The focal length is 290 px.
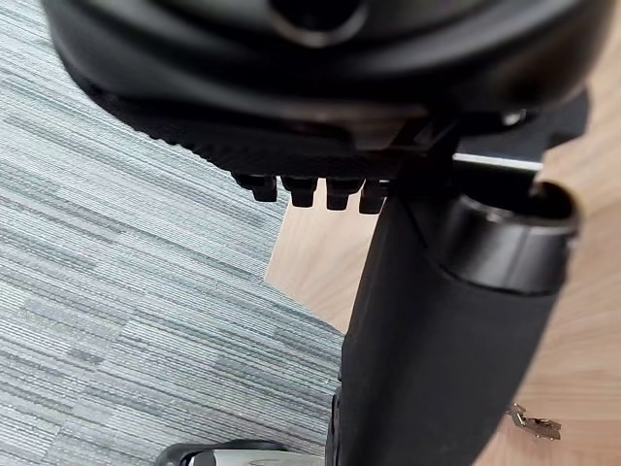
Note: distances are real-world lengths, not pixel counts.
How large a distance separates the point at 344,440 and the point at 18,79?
925 mm

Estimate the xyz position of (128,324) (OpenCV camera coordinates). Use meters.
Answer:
(-0.315, 0.124, 0.467)

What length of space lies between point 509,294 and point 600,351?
0.934ft

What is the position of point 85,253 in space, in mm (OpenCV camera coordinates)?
(-406, 10, 493)

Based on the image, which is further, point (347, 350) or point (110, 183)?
point (110, 183)

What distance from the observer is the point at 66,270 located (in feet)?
1.56

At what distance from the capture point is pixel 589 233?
0.17 m

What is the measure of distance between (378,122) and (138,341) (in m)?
0.54

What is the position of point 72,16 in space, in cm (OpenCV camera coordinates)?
(-3.5, -3.2, 3.8)

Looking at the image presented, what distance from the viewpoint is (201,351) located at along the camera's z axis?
0.48 metres

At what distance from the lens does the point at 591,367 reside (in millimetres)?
248

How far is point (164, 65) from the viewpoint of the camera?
0.135 ft

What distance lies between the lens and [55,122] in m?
0.57

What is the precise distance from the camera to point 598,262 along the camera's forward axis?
17.5 centimetres

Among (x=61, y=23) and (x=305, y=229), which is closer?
(x=61, y=23)

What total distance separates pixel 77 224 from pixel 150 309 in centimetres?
20.5

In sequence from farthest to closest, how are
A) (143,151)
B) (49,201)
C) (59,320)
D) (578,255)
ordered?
(143,151) → (49,201) → (59,320) → (578,255)

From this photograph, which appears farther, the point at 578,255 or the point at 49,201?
the point at 49,201

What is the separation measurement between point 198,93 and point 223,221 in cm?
57.7

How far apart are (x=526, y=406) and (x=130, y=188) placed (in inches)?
28.97

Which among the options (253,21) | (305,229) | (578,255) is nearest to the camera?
(253,21)

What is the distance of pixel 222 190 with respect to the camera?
24.39 inches

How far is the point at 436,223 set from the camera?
4.6cm
